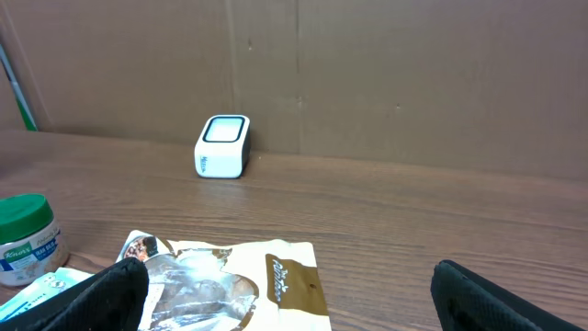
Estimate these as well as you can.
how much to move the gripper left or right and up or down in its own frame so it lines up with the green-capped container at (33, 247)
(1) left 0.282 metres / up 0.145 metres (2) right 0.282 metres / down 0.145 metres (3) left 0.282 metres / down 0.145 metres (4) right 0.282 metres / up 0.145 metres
(3)
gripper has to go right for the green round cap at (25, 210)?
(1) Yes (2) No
(2)
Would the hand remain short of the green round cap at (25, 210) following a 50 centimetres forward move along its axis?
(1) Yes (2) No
(2)
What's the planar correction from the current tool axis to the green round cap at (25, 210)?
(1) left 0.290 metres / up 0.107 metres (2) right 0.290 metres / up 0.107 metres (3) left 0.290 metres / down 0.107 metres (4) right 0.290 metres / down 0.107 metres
(3)
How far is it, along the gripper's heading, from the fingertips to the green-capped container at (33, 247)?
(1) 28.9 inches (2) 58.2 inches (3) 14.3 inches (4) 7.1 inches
(4)
